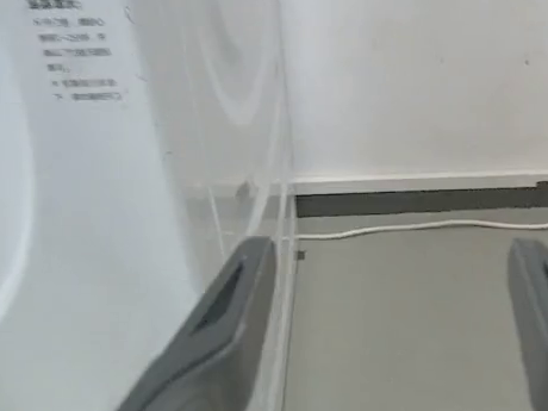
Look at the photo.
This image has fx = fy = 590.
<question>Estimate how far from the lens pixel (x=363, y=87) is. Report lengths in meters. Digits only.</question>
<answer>0.817</answer>
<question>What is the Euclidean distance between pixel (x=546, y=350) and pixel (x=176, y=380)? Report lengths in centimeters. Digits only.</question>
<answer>5.3</answer>
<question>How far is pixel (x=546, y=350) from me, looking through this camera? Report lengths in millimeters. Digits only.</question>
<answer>79</answer>
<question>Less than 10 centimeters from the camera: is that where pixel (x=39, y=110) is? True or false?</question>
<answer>False</answer>
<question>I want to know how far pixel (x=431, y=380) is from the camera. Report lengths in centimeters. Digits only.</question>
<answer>65.1</answer>
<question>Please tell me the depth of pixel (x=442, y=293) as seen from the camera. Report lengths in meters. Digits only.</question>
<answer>0.761</answer>
